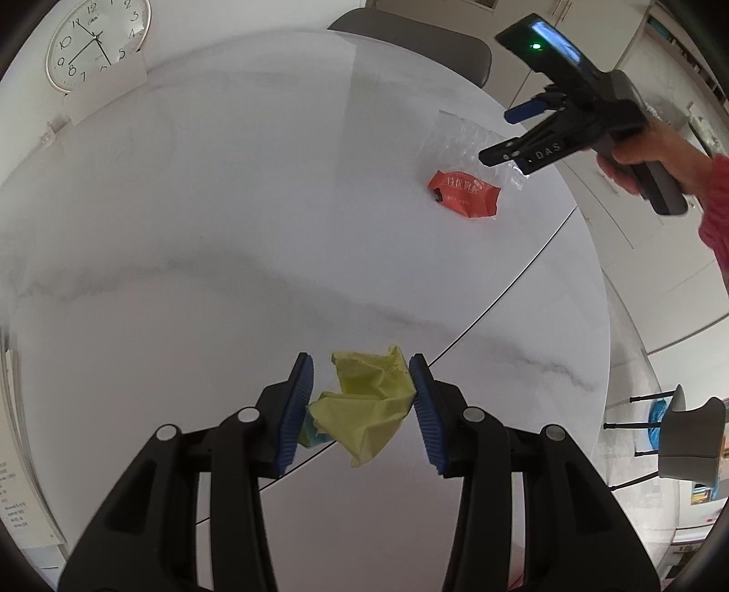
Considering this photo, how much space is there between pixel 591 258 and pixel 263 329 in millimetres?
409

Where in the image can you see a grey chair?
[419,46]

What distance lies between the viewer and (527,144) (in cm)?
16.2

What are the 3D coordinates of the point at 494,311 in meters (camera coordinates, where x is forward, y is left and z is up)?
(0.225, -0.117, -0.012)

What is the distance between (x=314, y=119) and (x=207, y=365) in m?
0.29

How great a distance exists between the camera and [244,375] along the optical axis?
0.17m

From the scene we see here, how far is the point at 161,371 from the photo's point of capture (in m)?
0.16

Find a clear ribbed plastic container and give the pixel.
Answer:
[460,141]

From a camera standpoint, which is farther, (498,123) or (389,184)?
(498,123)

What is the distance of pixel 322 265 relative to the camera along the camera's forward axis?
0.704 ft

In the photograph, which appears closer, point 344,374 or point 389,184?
point 344,374

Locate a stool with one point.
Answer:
[687,437]

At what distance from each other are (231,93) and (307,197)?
26.5 centimetres

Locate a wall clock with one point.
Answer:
(95, 43)

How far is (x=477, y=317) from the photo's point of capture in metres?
0.22

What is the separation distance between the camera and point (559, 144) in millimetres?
137

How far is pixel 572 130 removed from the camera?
122mm

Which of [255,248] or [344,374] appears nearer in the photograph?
[344,374]

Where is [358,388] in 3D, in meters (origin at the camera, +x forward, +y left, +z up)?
(0.102, 0.000, -0.034)

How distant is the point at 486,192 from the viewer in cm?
24.7

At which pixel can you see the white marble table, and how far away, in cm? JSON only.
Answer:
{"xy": [227, 227], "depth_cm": 21.4}

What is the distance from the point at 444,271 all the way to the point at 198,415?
0.728 feet

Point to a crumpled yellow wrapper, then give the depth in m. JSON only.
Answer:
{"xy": [364, 405], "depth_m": 0.095}
